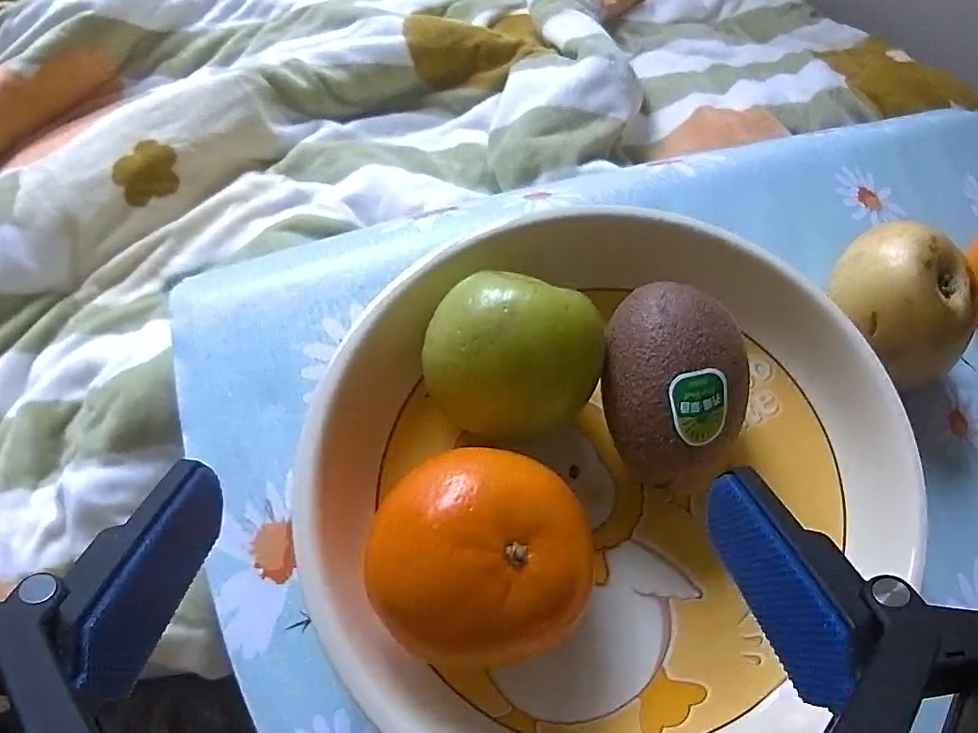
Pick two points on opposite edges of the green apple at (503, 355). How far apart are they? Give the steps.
True size ≈ 5.0 cm
Opposite edges: (426, 332), (597, 383)
Size in the image = √((597 − 426)² + (383 − 332)²) = 178 px
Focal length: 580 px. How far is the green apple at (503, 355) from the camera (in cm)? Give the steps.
Depth = focal length × true size / size in the image = 580 × 5.0 / 178 = 16.3 cm
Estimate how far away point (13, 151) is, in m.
0.470
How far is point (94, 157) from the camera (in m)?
0.457
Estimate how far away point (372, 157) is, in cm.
50.5
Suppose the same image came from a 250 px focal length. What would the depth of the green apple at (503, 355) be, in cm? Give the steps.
Depth = focal length × true size / size in the image = 250 × 5.0 / 178 = 7.0 cm
